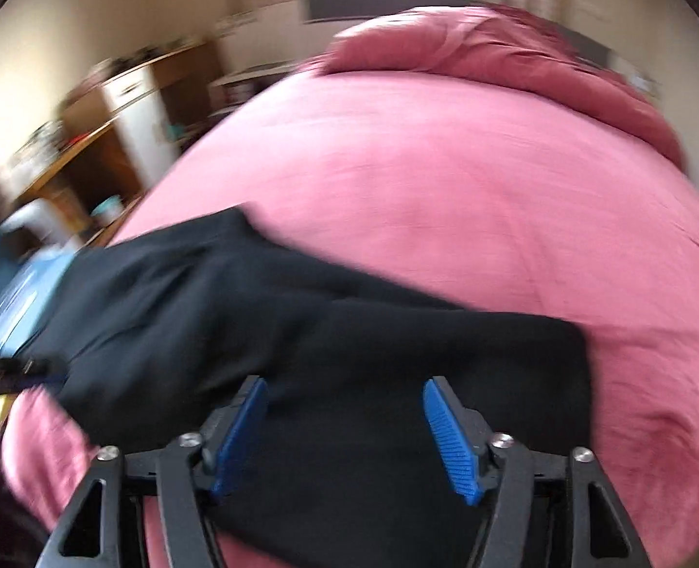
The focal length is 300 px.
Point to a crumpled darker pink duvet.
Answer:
(517,49)

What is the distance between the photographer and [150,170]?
115.5cm

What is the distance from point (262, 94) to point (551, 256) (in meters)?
0.823

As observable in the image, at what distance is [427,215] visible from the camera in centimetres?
29.0

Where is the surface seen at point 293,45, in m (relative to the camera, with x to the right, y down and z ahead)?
(-0.306, -1.359, 1.281)

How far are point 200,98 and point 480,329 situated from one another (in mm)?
2099

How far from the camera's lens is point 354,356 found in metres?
0.179

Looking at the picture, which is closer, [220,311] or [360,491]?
[360,491]

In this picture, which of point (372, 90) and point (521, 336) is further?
point (372, 90)

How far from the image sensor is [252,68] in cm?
132.6

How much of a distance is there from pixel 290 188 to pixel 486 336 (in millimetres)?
265

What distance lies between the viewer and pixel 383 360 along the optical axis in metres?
0.177

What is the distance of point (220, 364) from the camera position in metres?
0.187

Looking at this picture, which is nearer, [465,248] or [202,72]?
[465,248]

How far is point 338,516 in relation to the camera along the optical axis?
124 mm

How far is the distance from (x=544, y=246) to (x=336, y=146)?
307 millimetres

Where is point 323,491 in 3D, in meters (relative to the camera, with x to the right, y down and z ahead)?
(-0.014, 0.112, 0.133)

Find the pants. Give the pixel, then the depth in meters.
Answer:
(347, 350), 0.181 meters

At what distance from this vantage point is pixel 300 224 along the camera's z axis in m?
0.289
